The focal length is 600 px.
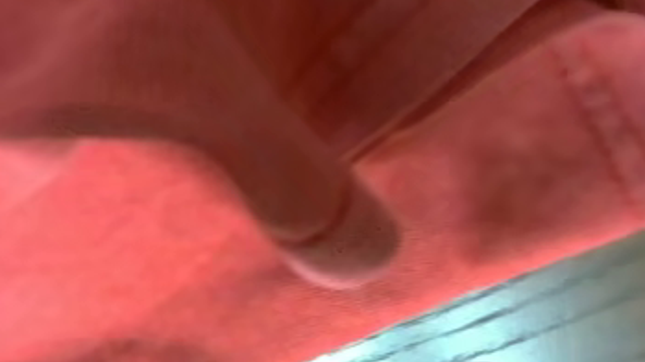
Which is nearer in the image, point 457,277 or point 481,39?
point 481,39

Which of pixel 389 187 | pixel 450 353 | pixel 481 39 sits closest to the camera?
pixel 481 39

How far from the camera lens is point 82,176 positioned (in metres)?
0.12

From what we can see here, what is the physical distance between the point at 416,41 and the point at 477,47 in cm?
1.0

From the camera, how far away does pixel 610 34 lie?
0.321 ft

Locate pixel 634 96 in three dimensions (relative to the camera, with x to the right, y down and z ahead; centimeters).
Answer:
(5.5, -1.5, 10.5)

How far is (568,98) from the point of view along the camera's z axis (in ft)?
0.35

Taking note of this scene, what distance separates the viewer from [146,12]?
84 mm

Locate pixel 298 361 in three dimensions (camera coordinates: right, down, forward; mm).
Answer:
(-6, 42, 139)

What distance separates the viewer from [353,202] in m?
0.10

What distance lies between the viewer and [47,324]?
0.458ft

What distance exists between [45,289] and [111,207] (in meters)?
0.03

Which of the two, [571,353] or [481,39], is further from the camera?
[571,353]

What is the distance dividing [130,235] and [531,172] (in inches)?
3.29

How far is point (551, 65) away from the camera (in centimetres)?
10.4

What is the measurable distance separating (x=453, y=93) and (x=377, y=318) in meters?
0.06

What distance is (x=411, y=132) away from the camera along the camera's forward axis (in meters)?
0.11

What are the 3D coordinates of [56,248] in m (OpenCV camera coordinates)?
(-0.058, 0.015, 0.131)

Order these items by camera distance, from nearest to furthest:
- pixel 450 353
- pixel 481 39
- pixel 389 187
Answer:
pixel 481 39
pixel 389 187
pixel 450 353

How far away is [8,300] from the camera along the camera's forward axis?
137 millimetres

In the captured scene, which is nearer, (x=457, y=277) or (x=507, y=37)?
(x=507, y=37)

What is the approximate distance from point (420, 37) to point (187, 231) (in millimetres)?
63
